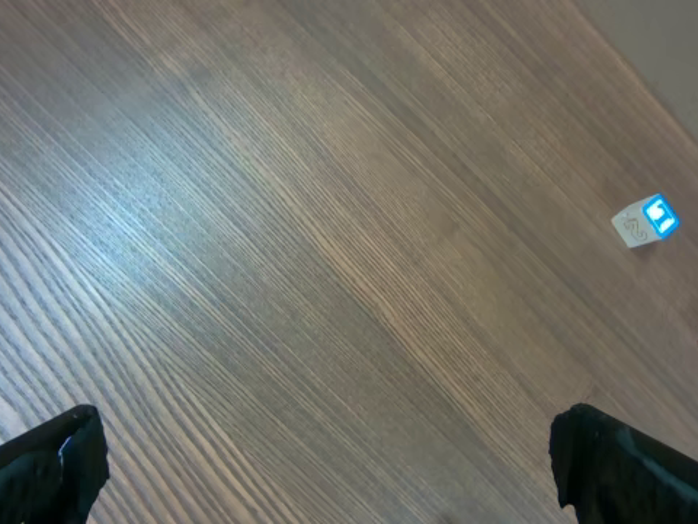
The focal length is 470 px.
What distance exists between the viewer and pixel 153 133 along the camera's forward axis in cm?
30.8

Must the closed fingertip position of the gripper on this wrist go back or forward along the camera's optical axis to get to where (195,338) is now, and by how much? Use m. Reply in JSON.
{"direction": "forward", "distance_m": 0.191}

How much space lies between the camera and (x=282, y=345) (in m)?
0.30

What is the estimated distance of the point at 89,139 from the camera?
295 mm

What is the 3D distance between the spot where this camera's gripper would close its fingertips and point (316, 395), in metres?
0.21

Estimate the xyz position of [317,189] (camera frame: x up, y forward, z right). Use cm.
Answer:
(5.1, 33.5, -2.2)

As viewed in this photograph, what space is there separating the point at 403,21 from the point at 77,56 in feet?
0.83

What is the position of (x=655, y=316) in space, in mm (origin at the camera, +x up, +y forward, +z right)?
(-46, 404, 260)

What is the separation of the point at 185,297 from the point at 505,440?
0.24 metres

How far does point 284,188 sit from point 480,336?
0.18 metres

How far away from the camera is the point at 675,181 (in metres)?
0.45

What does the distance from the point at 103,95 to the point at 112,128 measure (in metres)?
0.03

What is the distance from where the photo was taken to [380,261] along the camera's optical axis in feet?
1.10

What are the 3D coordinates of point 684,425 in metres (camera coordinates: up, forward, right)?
(-0.133, 0.385, 0.271)

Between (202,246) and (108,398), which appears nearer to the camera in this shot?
(108,398)

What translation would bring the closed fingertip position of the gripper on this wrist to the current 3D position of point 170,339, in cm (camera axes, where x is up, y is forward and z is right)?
(-1.3, 18.6, -10.4)

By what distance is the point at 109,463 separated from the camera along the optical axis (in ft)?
0.84

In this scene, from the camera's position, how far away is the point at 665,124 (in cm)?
46.9

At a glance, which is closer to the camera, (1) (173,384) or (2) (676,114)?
(1) (173,384)

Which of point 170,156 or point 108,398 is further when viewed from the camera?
point 170,156

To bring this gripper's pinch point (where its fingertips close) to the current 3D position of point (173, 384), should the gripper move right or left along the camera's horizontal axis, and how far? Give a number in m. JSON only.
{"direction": "left", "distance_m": 0.100}

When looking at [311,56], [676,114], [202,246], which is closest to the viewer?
[202,246]

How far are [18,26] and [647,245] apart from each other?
20.20 inches

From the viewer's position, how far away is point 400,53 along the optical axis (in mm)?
389

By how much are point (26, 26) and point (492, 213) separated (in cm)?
35.1

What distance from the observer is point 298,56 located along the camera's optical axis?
0.36m

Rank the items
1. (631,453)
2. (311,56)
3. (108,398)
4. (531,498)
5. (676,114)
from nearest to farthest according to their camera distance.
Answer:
(631,453), (108,398), (531,498), (311,56), (676,114)
